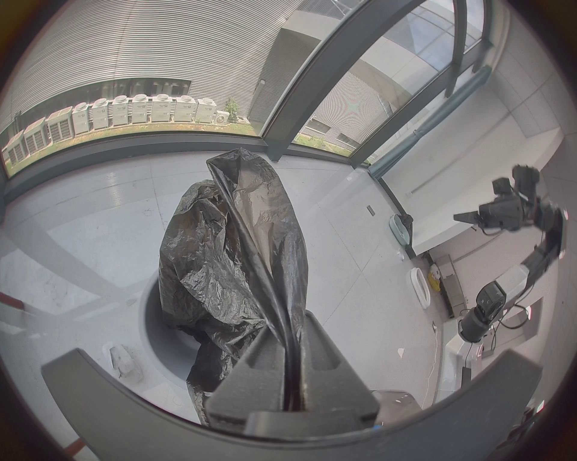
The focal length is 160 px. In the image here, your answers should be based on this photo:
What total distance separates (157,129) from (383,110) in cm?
191.5

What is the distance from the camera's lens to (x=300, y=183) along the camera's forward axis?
3.106ft

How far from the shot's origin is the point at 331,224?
3.027 ft

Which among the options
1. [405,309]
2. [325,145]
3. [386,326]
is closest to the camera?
[386,326]

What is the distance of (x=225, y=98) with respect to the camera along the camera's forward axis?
0.531 meters

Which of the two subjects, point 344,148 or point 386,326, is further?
point 344,148

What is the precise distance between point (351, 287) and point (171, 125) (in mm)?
1145

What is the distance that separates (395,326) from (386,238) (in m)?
0.834

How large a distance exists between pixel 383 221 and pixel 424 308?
3.508 ft

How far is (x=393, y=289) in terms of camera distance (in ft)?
3.335

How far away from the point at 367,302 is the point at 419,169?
2.396 metres

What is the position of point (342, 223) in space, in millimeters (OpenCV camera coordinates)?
(364, -51, 1006)

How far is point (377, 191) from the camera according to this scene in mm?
2023

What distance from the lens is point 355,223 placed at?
3.629 ft

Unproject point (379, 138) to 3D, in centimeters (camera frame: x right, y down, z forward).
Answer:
(112.3, -114.2, 158.0)

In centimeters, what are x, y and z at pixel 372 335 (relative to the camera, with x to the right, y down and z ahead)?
(45.5, 56.1, 67.7)

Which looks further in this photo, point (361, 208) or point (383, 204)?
point (383, 204)

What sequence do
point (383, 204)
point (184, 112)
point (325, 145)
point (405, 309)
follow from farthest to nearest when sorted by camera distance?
point (383, 204) → point (325, 145) → point (405, 309) → point (184, 112)

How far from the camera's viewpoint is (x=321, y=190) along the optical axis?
106.4cm

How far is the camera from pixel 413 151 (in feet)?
6.087

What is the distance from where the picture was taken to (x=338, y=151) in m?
1.563

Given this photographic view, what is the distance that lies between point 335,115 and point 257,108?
694 mm

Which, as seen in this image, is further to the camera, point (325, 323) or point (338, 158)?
point (338, 158)
